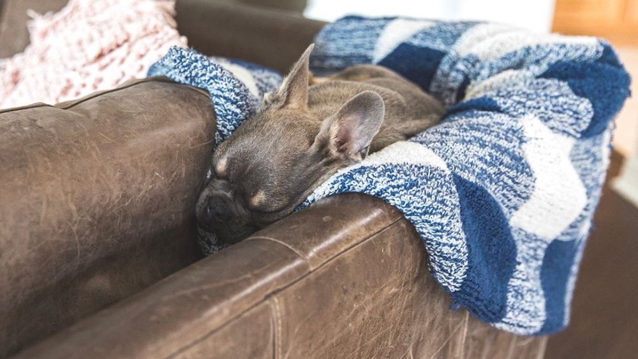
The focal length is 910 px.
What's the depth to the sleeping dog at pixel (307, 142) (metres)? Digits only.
1.035
